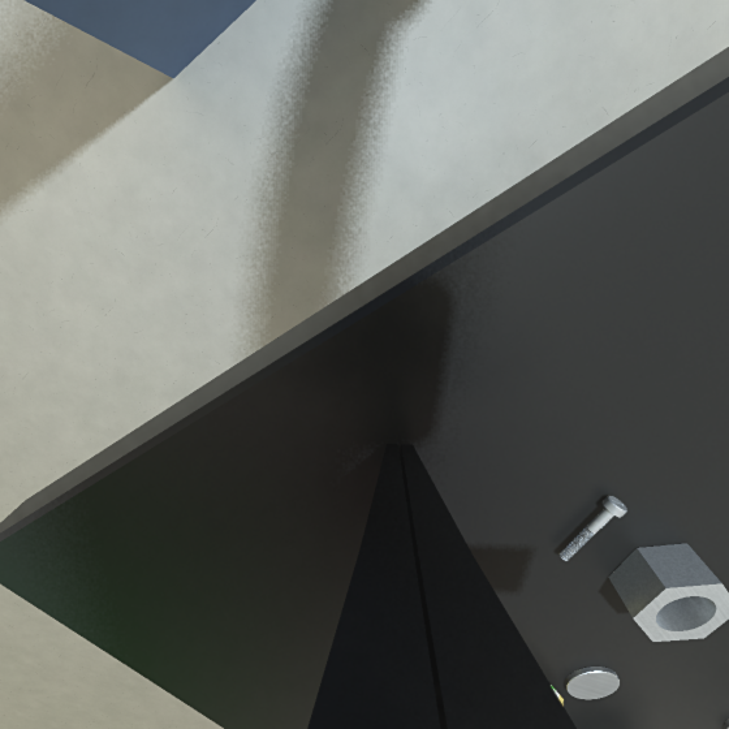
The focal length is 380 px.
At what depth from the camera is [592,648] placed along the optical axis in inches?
5.66

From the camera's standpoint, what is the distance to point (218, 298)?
0.785m

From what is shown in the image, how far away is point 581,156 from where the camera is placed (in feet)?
0.282

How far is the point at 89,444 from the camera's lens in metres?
0.953

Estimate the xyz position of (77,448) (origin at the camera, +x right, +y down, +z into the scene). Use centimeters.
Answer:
(-71.9, 21.0, 95.9)

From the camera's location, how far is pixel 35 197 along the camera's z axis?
2.332 ft

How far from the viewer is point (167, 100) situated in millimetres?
641

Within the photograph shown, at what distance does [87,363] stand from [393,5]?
2.956ft

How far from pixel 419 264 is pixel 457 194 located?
68.1 cm

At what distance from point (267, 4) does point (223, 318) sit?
0.524m

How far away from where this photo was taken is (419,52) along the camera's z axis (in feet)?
1.988

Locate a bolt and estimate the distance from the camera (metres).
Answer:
[594, 525], 0.112 metres

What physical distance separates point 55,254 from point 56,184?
0.439ft

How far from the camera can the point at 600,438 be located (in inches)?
4.07

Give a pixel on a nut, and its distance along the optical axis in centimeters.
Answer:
(667, 582), 11.0 centimeters

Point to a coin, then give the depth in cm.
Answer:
(591, 682), 15.0 cm

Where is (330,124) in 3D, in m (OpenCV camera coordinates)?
(-0.059, -0.408, 0.650)

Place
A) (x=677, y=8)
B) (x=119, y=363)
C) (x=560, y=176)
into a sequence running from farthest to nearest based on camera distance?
1. (x=119, y=363)
2. (x=677, y=8)
3. (x=560, y=176)

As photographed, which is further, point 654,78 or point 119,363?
point 119,363

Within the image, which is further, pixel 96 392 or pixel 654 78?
pixel 96 392
